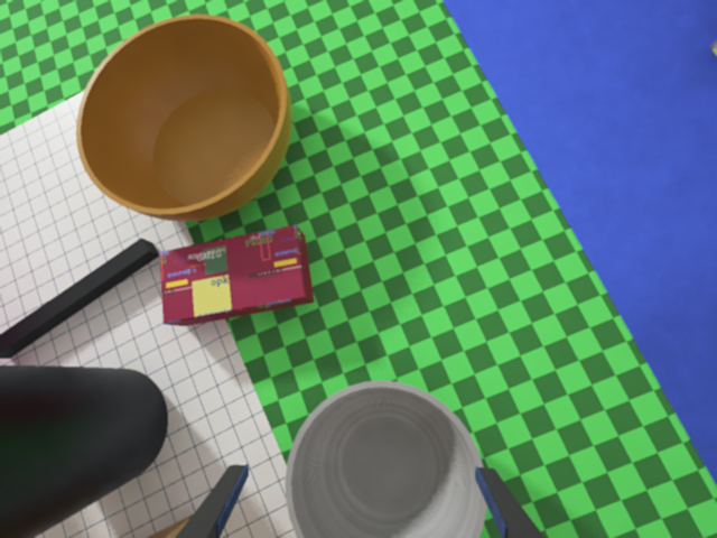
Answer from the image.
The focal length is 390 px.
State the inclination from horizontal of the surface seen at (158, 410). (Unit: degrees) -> 86°
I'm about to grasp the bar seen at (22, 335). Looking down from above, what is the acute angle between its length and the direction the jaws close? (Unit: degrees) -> 35°
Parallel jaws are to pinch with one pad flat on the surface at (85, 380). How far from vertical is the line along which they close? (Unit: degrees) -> 87°
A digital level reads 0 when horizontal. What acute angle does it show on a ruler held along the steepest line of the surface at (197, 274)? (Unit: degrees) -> 0°
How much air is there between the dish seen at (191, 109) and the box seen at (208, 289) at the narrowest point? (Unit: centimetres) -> 1.3 centimeters
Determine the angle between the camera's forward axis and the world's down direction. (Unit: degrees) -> 13°
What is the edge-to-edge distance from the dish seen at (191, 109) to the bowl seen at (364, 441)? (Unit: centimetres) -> 11.7 centimeters
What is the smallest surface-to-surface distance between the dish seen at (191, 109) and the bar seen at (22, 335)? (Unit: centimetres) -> 1.9 centimeters
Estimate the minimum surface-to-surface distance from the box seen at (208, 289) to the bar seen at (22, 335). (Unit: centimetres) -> 1.5 centimeters
